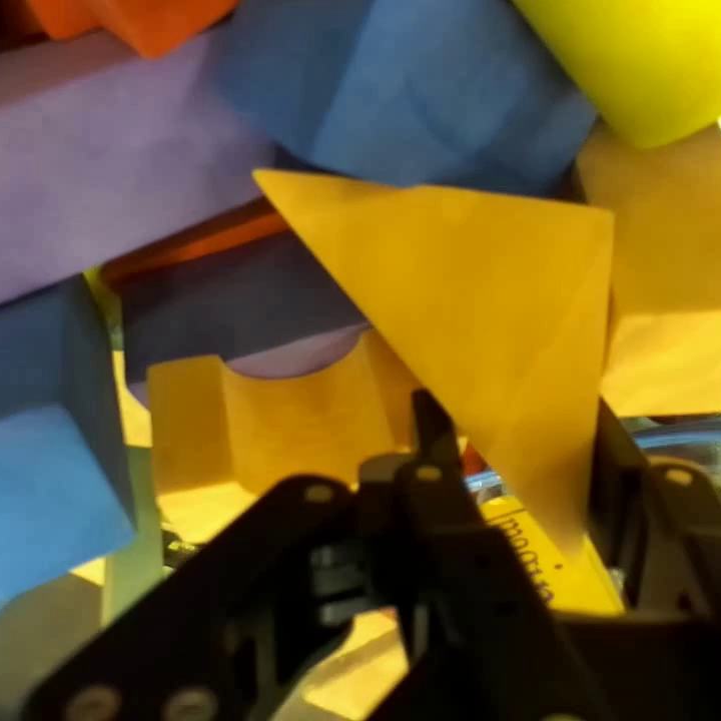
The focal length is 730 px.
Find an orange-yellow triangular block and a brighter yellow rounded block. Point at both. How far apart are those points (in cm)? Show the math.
Orange-yellow triangular block: at (470, 268), depth ≈ 14.2 cm
Brighter yellow rounded block: at (665, 58), depth ≈ 11.9 cm
Difference across the image ≈ 4.2 cm
Depth difference = 14.2 − 11.9 = 2.3 cm
Distance = √(difference across the image² + depth difference²) = √(4.2² + 2.3²) = 4.8 cm
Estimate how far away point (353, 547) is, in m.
0.115
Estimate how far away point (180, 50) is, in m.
0.142
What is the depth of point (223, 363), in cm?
18.4
